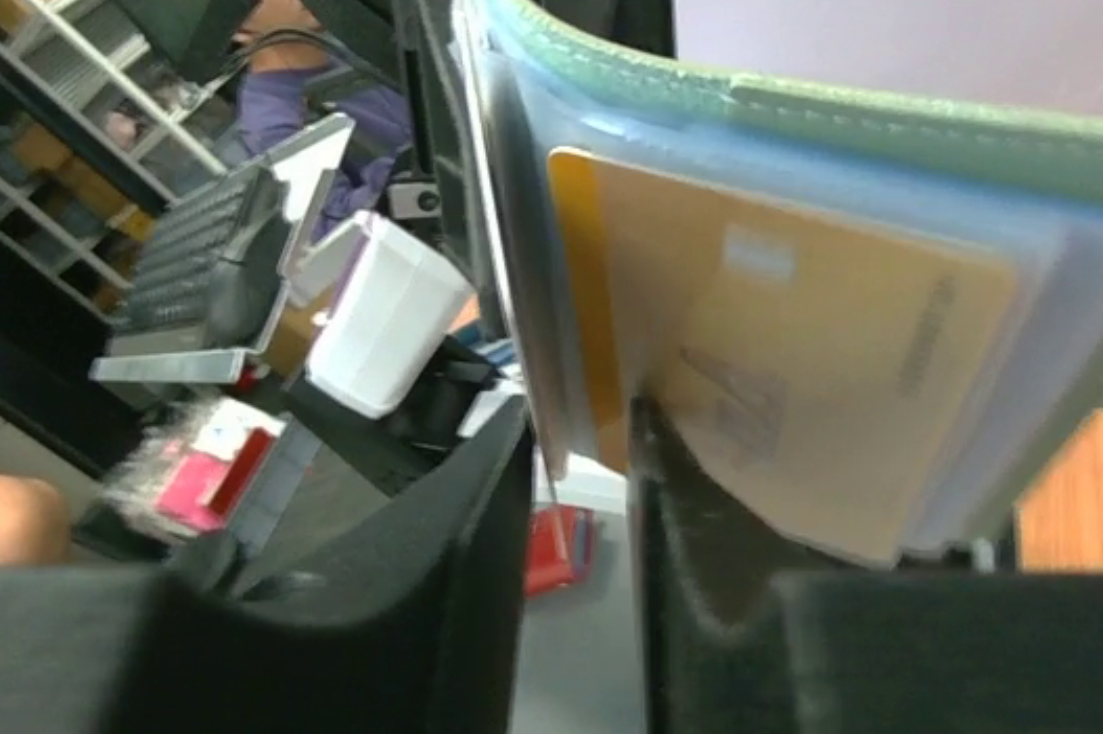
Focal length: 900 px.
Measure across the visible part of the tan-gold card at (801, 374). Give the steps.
Real size ~ 5.5 cm
Edge pixels: (579, 322), (962, 413)
Size in the image = sqrt((962 - 579)**2 + (413 - 322)**2) = 394 px
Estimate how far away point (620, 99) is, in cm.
10.1
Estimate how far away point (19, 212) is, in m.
3.948
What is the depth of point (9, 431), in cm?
352.3
